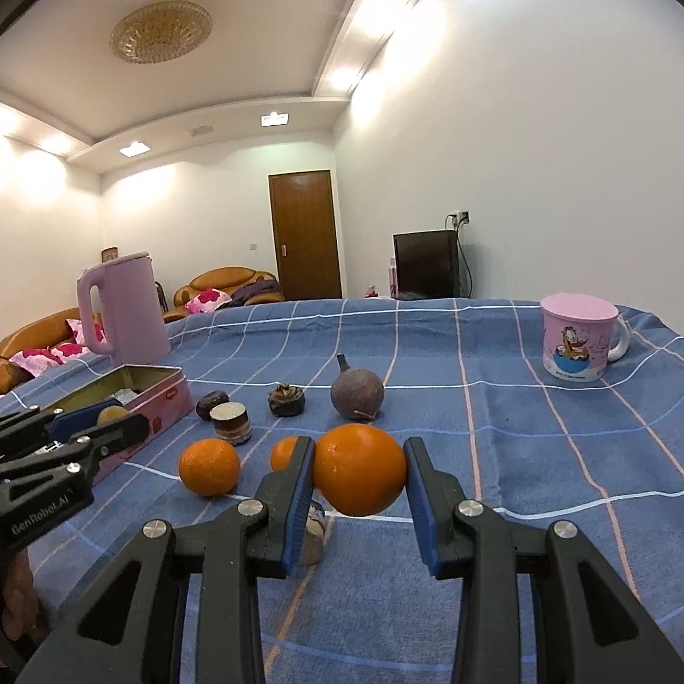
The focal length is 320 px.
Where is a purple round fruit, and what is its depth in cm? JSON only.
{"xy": [357, 393], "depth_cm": 28.0}
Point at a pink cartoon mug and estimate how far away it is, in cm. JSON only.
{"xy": [579, 337], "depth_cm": 29.3}
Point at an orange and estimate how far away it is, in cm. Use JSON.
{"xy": [360, 469], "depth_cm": 10.1}
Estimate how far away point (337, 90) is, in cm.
270.7
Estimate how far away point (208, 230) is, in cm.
386.6
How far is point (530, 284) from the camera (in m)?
1.238
